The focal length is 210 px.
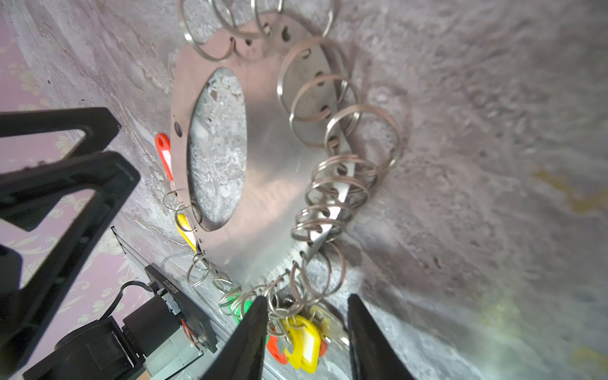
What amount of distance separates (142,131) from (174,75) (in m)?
0.09

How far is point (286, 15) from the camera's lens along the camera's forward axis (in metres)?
0.07

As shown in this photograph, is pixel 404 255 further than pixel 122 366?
No

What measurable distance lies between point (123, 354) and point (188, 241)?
0.673 ft

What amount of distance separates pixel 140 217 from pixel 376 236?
1.105 feet

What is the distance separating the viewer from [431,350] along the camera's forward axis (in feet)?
0.29

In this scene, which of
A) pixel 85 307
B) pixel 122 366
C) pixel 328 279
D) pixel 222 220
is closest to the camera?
pixel 328 279

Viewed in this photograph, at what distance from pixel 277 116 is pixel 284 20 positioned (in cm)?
3.0

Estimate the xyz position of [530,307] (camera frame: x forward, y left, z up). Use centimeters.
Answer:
(6.2, -6.5, -3.3)

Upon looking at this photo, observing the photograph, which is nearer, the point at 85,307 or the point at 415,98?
the point at 415,98

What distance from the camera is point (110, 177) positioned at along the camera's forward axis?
0.09 metres

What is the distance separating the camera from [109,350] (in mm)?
265

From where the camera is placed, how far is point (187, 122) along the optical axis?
129 mm

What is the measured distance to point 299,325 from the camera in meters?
0.13

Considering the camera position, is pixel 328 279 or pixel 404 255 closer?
pixel 404 255

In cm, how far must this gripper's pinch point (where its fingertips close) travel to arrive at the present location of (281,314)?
4.1

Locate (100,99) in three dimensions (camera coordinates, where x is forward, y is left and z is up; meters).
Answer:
(0.211, 0.203, 0.078)

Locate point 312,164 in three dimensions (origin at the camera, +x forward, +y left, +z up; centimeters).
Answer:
(8.5, -0.3, 0.8)

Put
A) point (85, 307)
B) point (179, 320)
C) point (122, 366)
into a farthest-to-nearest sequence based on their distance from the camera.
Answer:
point (85, 307)
point (179, 320)
point (122, 366)

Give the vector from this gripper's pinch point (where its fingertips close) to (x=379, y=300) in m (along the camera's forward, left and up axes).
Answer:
(0.000, -0.034, 0.002)

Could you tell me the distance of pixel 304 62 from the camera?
0.07 meters

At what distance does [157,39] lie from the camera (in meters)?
0.12

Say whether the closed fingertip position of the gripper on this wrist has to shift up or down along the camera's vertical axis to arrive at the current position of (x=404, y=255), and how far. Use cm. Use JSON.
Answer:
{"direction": "up", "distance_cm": 2.6}

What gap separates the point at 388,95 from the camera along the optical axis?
62 mm

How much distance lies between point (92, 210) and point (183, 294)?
30.2 cm

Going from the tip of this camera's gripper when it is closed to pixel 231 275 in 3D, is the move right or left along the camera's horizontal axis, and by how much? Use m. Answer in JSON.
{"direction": "left", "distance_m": 0.054}

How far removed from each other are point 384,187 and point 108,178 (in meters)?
0.11
